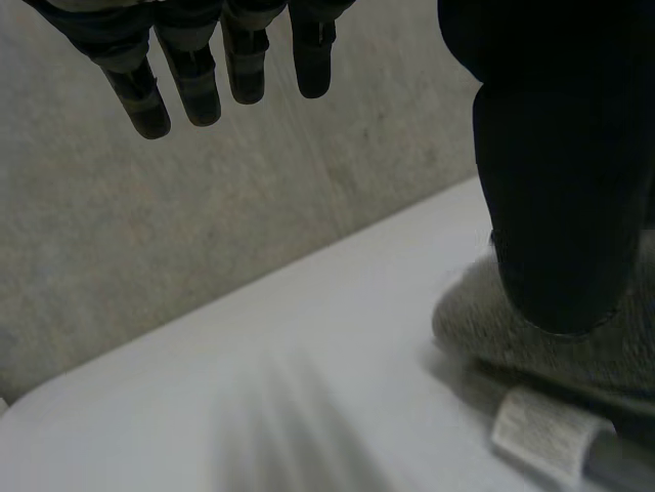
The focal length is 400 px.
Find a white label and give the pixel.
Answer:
[537,432]

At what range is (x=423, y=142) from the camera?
0.741m

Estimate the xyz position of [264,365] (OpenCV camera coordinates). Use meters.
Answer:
(-0.062, 0.113, 0.390)

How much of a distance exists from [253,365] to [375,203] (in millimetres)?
418

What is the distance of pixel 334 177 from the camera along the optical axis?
27.34 inches

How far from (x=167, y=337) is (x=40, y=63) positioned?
404 millimetres

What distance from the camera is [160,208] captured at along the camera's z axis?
1.996ft

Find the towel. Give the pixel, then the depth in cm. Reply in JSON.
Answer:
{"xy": [481, 319], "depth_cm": 24.2}

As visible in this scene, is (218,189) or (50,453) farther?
(218,189)

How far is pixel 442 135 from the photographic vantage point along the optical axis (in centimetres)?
75.2

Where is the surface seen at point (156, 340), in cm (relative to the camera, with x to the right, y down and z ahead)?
(-24.9, 13.2, 57.8)

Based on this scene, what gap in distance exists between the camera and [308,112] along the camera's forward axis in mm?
660

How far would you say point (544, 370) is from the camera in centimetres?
21.4

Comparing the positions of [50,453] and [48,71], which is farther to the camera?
[48,71]

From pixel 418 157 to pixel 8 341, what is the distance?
2.338 ft

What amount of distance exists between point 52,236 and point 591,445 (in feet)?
2.129

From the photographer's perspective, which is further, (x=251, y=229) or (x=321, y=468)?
(x=251, y=229)

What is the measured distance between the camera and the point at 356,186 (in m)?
0.711

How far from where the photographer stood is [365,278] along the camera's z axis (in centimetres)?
50.1
